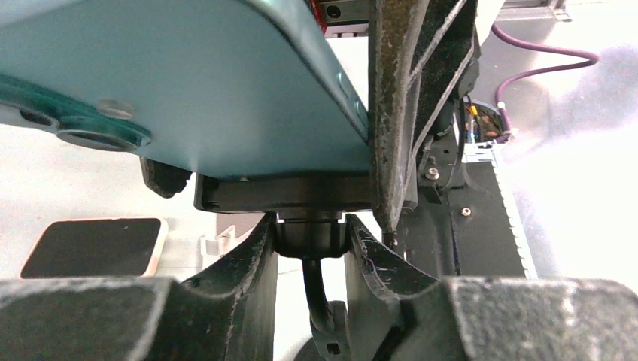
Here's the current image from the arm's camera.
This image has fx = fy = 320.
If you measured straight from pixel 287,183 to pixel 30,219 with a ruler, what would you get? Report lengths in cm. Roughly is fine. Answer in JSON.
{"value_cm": 45}
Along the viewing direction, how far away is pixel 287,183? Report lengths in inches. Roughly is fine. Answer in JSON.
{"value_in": 5}
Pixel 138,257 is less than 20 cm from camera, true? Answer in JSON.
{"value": false}
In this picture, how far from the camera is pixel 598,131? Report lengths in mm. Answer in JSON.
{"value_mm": 389}
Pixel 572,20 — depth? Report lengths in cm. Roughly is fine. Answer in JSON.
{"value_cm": 53}
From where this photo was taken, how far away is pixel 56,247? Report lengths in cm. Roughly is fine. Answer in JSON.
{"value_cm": 36}
